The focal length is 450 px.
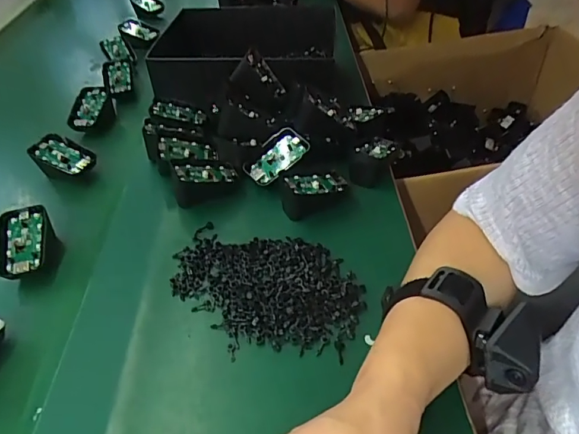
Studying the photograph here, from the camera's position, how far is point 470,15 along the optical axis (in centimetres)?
101.9

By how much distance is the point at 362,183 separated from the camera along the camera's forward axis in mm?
482

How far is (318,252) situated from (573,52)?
0.848 meters

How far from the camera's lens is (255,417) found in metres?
0.322

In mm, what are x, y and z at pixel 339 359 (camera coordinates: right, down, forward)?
(38, 108, 345)

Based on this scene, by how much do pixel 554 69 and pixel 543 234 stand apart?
0.804 meters

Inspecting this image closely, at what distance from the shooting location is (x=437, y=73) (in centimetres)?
91.7

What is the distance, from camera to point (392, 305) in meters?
0.319

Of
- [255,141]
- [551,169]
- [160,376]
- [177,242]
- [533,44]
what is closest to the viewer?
[551,169]

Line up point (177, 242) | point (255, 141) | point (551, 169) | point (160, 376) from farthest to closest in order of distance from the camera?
1. point (255, 141)
2. point (177, 242)
3. point (160, 376)
4. point (551, 169)

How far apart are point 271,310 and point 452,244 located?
6.01 inches

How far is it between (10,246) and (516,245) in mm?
426

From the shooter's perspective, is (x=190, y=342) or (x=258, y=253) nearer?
(x=190, y=342)

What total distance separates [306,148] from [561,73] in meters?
0.766

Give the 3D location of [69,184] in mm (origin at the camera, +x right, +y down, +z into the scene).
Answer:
(-257, -38, 532)

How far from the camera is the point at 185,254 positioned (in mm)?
423

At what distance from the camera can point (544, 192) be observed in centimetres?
28.7

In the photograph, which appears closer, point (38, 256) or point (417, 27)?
point (38, 256)

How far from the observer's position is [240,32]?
2.351 ft

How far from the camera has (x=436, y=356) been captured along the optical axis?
274mm

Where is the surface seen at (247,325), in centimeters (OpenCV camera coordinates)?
(-3.4, 8.7, 36.7)

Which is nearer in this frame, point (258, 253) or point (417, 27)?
point (258, 253)

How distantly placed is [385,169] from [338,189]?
0.062m
